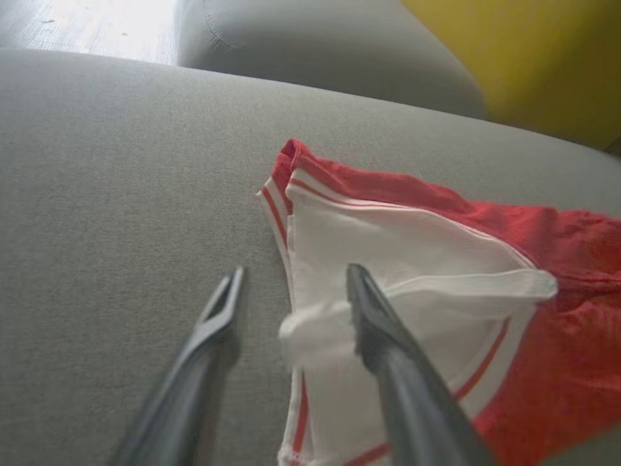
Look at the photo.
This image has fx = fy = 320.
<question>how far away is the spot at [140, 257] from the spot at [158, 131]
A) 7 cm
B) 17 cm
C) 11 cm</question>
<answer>C</answer>
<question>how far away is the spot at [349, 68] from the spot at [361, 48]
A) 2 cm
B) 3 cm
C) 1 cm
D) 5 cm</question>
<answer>D</answer>
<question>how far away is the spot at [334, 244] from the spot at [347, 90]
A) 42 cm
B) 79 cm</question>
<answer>A</answer>
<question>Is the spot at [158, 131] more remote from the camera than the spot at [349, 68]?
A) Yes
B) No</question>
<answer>B</answer>
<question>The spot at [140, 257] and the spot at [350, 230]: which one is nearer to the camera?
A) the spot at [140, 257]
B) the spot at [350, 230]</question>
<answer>A</answer>
